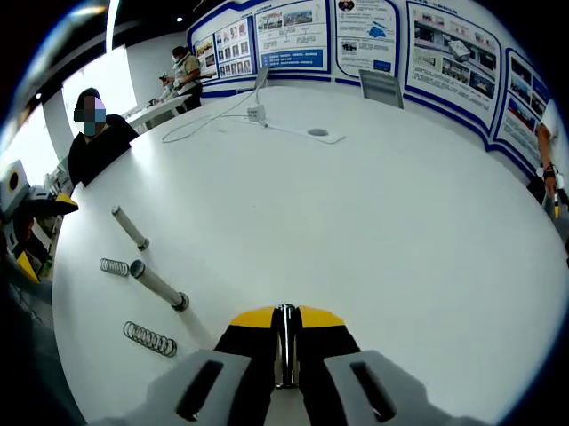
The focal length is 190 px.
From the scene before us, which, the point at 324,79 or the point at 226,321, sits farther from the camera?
the point at 324,79

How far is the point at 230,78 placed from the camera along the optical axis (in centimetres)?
257.5

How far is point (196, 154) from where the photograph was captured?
30.3 centimetres

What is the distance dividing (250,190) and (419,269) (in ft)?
0.653

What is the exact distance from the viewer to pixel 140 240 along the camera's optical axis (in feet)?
0.502

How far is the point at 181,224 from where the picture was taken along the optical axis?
183 millimetres

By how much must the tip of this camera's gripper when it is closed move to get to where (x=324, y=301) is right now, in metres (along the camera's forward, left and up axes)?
(0.000, -0.022, 0.002)

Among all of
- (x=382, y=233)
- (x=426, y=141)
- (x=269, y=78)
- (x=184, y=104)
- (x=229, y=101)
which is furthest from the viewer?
(x=269, y=78)

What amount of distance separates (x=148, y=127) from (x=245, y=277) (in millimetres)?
3521

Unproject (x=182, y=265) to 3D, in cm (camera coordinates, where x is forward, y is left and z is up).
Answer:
(14.8, 9.6, -4.2)

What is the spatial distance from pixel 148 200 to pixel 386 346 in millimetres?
324

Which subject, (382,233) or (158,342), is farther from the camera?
(382,233)

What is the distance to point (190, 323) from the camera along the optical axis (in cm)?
11.2

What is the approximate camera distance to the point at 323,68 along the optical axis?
5.316 ft

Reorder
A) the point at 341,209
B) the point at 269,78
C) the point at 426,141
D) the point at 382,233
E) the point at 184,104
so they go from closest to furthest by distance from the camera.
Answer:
1. the point at 382,233
2. the point at 341,209
3. the point at 426,141
4. the point at 184,104
5. the point at 269,78

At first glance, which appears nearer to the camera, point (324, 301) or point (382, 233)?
point (324, 301)

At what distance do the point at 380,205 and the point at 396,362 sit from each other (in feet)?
0.525

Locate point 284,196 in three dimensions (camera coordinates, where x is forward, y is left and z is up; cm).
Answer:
(20.6, 0.4, 2.6)

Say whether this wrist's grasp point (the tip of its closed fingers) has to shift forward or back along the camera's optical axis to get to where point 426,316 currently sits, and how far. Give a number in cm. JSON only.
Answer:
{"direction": "back", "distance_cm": 2.1}

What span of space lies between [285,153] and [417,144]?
311 millimetres

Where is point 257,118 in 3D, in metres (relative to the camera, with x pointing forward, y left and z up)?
(0.383, 0.070, 0.234)

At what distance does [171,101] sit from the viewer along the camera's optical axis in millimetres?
1456

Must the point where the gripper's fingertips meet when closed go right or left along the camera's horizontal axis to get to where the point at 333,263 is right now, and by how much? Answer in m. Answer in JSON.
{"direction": "right", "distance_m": 0.034}

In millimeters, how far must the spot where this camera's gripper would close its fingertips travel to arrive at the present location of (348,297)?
41

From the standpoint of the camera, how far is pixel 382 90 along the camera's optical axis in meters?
0.955

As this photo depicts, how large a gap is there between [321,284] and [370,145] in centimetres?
27.5

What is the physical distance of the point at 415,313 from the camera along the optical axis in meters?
0.108
